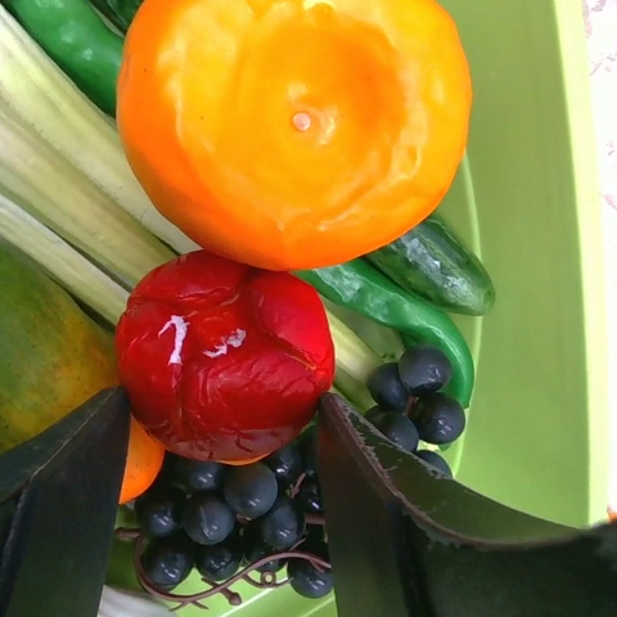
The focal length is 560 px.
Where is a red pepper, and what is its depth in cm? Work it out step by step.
Pixel: (221, 334)
Edge pixels: (115, 332), (326, 389)
Apparent span = sqrt((326 - 115)^2 + (389 - 332)^2) = 219 px
Real span: about 5.4 cm
Distance = focal length * real span / apparent span = 560 * 5.4 / 219 = 13.8 cm
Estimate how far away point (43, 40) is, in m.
0.15
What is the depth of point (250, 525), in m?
0.20
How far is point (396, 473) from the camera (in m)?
0.09
